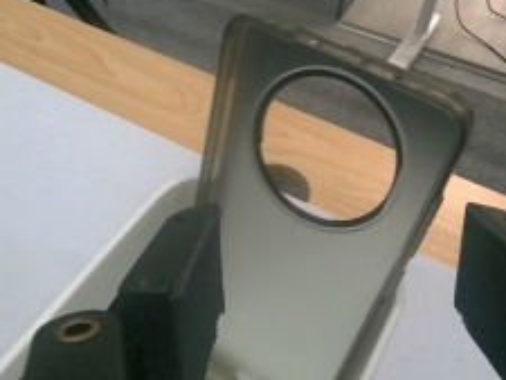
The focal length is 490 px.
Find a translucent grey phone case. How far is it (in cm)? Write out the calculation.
Location: (311, 268)
Endpoints: (198, 195), (401, 274)
Size in pixels = sqrt((401 - 198)^2 + (274 - 195)^2) = 218 px
Actual size: about 8.1 cm
Depth = focal length * actual size / size in pixels = 490 * 8.1 / 218 = 18.2 cm
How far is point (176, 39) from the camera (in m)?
1.560
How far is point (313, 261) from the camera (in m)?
0.177
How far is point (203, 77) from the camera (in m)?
0.421
